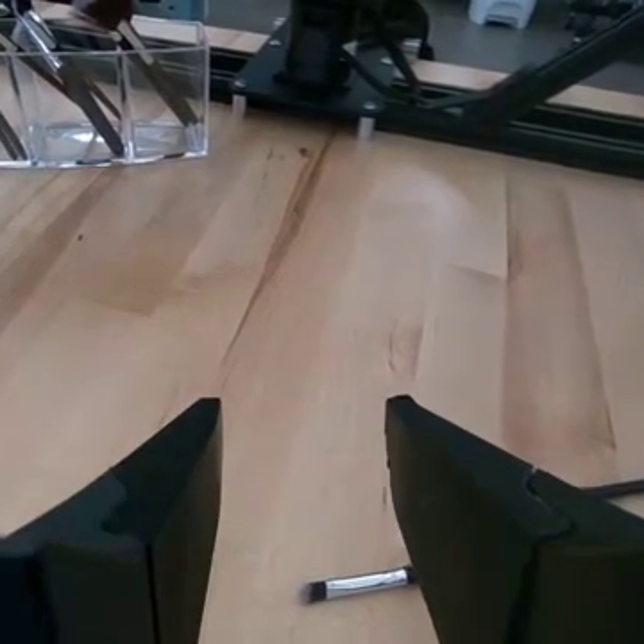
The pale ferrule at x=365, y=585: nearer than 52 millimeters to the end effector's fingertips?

No

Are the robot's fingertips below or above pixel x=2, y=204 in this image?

Below

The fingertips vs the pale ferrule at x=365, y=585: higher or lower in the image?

Higher

